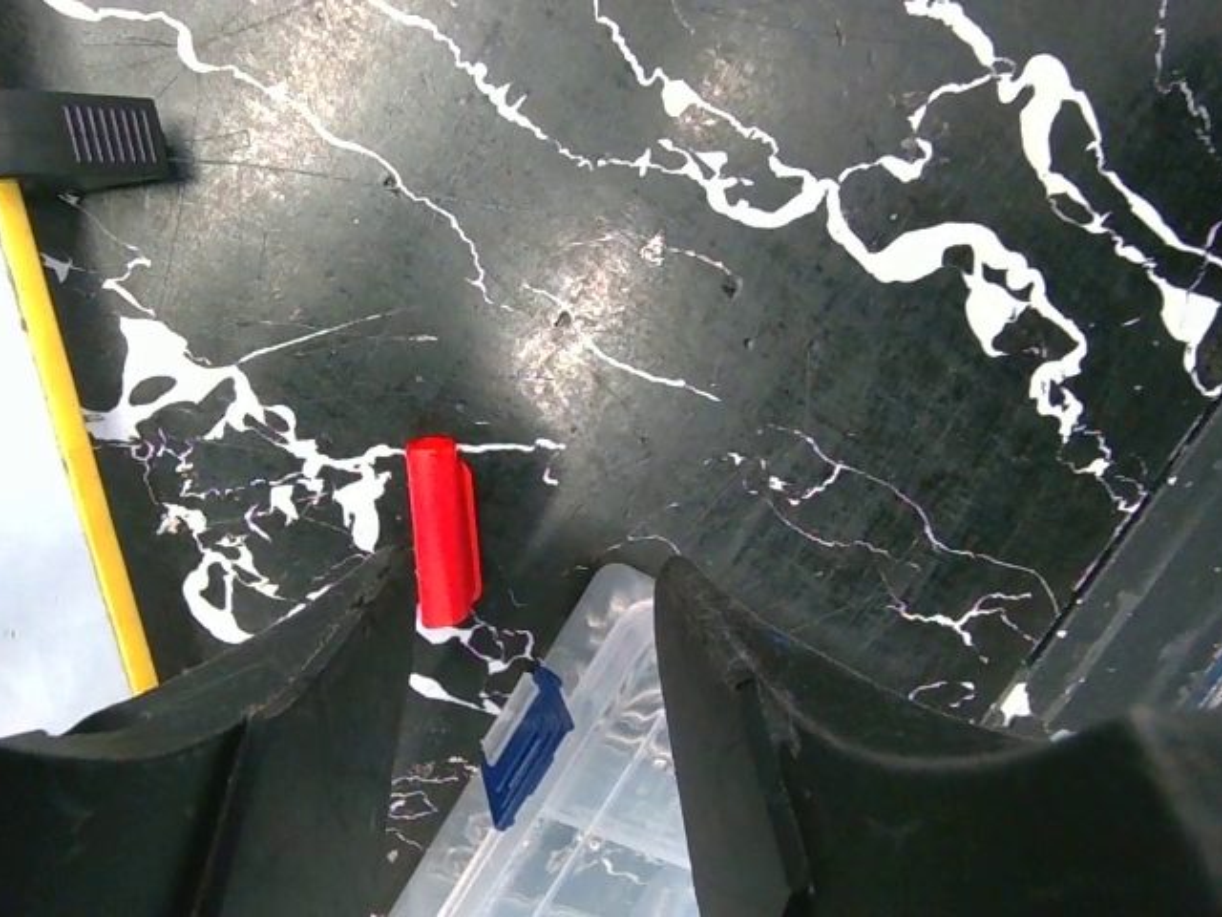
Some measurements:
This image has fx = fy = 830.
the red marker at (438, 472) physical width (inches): 0.6
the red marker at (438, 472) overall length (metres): 0.043
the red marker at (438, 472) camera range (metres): 0.177
